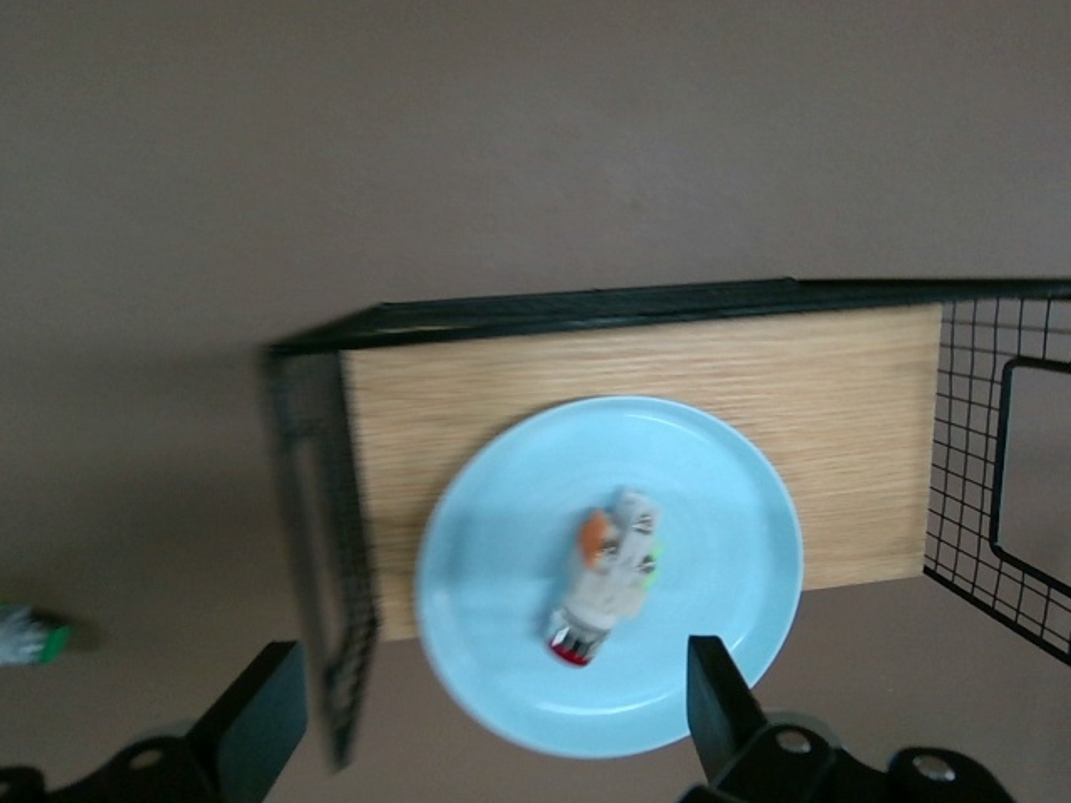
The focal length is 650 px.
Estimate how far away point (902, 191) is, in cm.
46.8
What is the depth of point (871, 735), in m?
0.57
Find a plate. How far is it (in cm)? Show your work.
Position in the image: (499, 536)
Endpoints: (449, 692), (764, 456)
Span in the image = √((764 − 449)² + (692 − 456)²) = 394 px
Real span ≈ 18.7 cm
Depth = focal length × real span ÷ span in the image = 650 × 18.7 ÷ 394 = 30.9 cm
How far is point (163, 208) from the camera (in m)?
0.41
